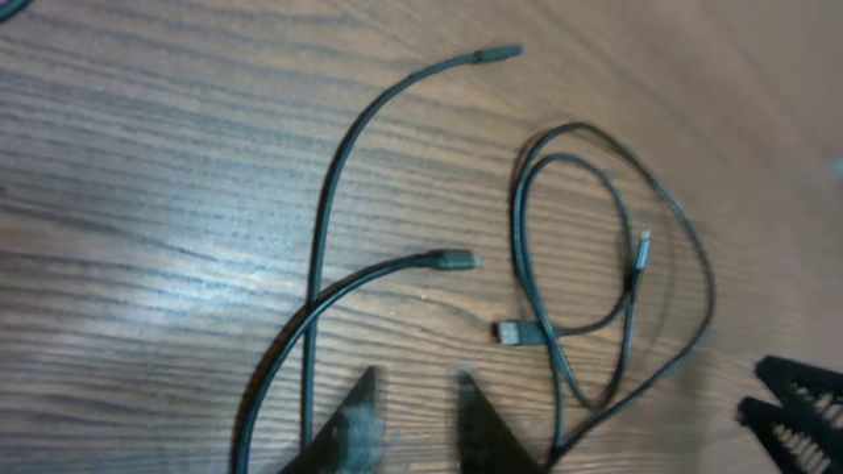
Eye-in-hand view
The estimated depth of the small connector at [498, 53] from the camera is 24.9 cm.
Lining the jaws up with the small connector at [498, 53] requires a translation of 4.5 cm right and 5.9 cm up.
